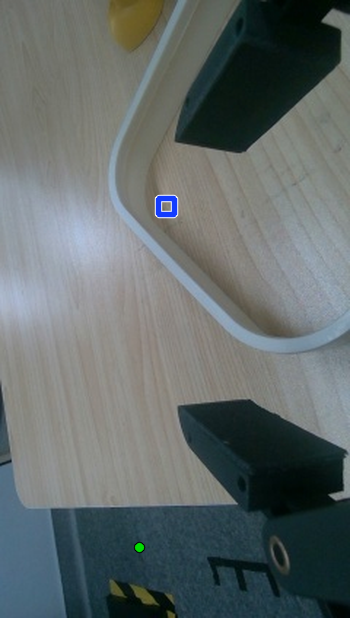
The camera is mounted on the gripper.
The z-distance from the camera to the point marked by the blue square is 21.3 cm.
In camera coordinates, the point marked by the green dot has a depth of 105.7 cm.
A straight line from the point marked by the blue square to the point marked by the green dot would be 122.0 cm long.
